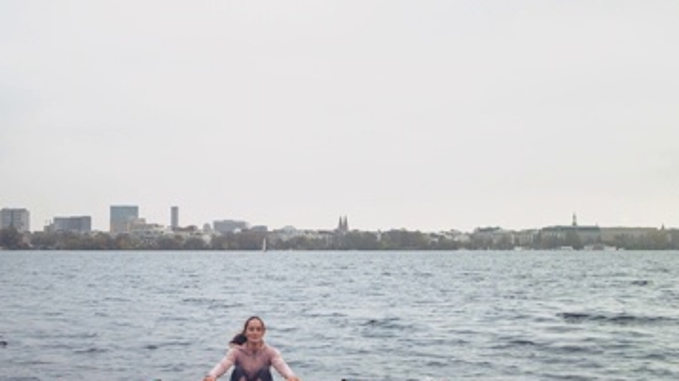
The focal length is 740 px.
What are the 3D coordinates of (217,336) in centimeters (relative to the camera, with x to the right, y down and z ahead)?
(-487, 580, 2878)

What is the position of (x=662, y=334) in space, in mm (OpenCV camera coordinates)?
(12086, 5446, 28649)

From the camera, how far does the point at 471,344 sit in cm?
2632

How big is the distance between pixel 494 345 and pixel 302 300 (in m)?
24.8

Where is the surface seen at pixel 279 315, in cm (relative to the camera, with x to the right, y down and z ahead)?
(-316, 656, 3823)

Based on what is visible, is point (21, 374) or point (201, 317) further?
point (201, 317)

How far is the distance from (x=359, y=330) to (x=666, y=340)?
37.5ft

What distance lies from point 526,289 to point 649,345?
35.2 m

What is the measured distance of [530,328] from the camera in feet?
102

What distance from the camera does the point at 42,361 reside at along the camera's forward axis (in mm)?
21482

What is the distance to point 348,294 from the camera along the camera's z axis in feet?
179

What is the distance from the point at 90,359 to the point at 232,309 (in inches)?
789

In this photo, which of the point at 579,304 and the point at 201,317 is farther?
the point at 579,304

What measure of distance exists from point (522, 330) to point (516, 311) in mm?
9261

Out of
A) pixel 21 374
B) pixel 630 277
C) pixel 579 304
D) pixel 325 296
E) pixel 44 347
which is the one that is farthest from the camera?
pixel 630 277

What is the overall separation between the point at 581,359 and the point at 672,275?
6491 centimetres

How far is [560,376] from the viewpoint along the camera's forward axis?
19487 millimetres

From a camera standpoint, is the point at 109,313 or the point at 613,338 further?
the point at 109,313

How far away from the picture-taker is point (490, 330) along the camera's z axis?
100 ft

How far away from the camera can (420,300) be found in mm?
48216

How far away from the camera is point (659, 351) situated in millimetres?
23960

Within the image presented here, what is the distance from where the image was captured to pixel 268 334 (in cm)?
2970

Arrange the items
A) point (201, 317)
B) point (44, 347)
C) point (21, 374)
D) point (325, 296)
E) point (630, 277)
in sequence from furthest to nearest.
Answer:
1. point (630, 277)
2. point (325, 296)
3. point (201, 317)
4. point (44, 347)
5. point (21, 374)
